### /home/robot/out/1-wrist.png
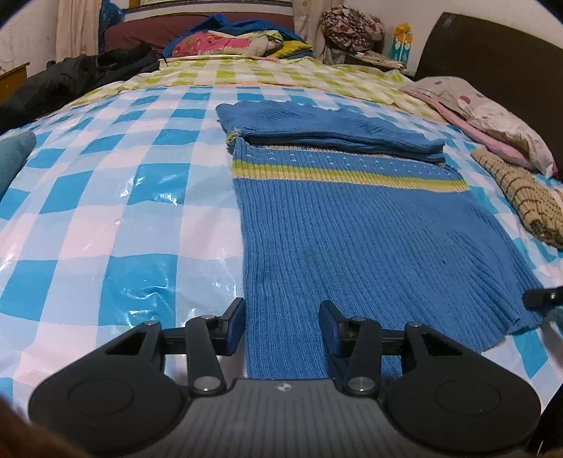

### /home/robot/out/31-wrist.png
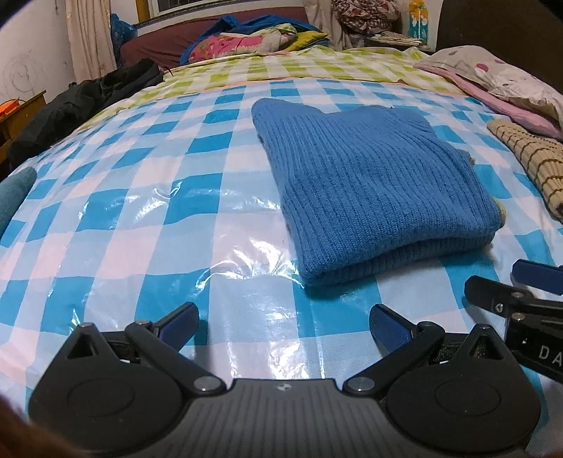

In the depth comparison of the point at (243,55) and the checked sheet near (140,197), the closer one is the checked sheet near (140,197).
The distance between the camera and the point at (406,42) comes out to 107.8cm.
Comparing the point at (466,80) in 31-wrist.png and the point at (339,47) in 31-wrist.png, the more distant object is the point at (339,47) in 31-wrist.png.
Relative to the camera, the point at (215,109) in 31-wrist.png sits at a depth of 41.8cm.
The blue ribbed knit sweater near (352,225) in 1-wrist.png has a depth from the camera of 21.7cm.
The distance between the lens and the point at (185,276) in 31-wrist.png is 17.7cm.
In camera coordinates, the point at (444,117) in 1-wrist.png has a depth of 74.0cm.
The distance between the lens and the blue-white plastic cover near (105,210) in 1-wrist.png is 19.0cm.
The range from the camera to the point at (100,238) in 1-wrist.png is 17.2cm.
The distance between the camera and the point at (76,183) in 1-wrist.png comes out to 20.6cm.
